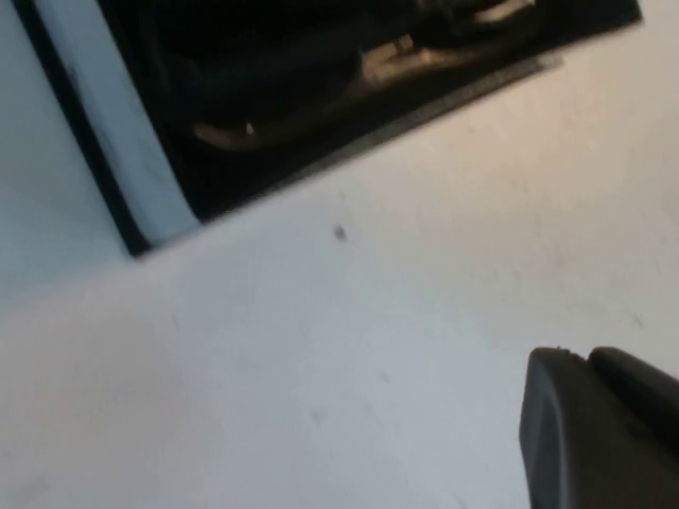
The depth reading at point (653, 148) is 25.9 cm.
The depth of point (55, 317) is 14.0 cm.
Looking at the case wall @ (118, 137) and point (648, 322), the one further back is point (648, 322).
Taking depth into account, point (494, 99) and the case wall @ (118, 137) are 12.9 cm apart.
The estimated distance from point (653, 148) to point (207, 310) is 19.6 cm.
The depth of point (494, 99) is 21.4 cm.
